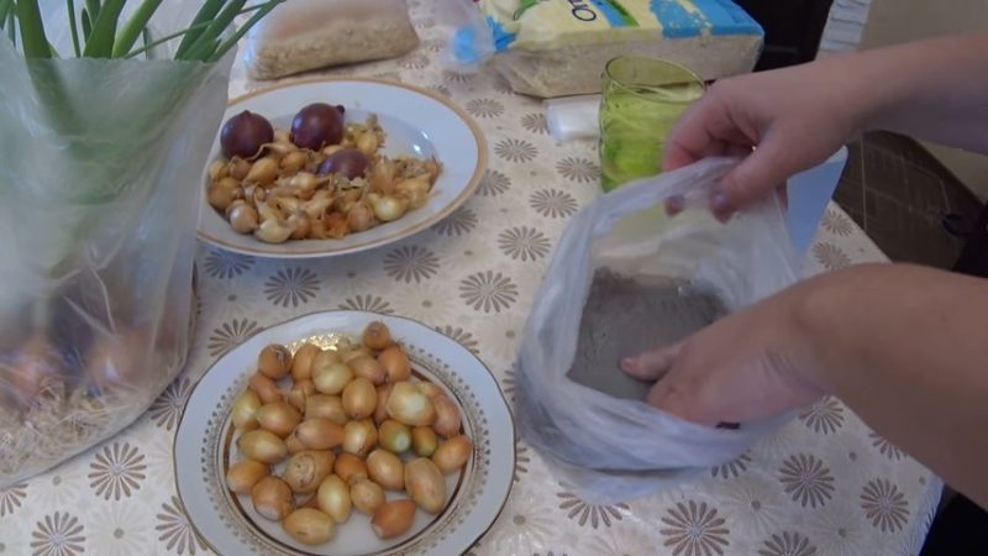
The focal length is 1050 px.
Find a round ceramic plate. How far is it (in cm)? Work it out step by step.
Location: (404, 137)
Opposite edges: (201, 197), (481, 132)
Size in pixels = sqrt((481 - 201)^2 + (197 - 132)^2) = 287 px
Actual size: about 23.2 cm
Distance = focal length * actual size / size in pixels = 1050 * 23.2 / 287 = 84.9 cm
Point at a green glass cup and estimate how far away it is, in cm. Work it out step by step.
Location: (640, 115)
Opposite edges: (609, 190), (662, 59)
Size in pixels = sqrt((662 - 609)^2 + (190 - 59)^2) = 141 px
Actual size: about 10.9 cm
Distance = focal length * actual size / size in pixels = 1050 * 10.9 / 141 = 81.2 cm
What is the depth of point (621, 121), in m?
0.81
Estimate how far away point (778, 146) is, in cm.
66.4
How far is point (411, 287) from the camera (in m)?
0.74
